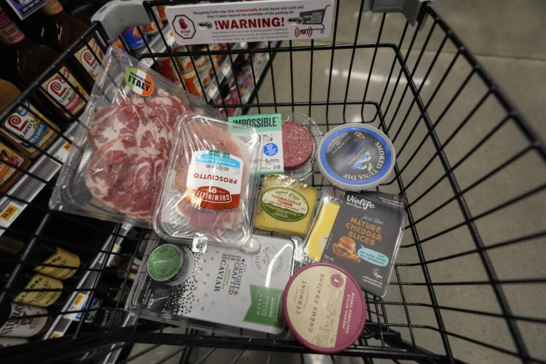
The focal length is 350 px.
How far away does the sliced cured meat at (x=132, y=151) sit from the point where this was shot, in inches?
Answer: 19.0 inches
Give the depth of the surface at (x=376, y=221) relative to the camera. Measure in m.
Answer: 0.500 meters
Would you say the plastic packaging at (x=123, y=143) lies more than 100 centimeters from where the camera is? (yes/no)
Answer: no
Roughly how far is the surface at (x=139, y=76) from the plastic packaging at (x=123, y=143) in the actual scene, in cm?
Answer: 10.1 centimeters
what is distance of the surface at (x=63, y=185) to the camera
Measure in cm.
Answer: 42.7 centimeters
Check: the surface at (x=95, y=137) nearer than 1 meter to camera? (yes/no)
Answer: yes
